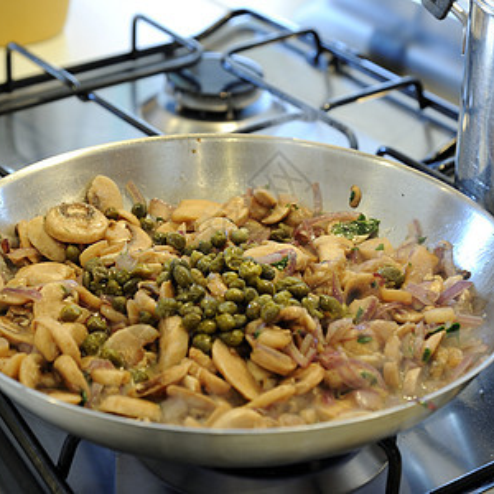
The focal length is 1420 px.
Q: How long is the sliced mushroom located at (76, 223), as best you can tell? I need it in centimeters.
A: Around 3 cm long.
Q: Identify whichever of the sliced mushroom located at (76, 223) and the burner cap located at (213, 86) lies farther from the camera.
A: I'd go with the burner cap.
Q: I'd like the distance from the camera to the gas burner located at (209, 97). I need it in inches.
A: It's 38 in away.
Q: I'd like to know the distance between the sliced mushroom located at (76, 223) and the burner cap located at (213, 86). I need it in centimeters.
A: About 24 cm apart.
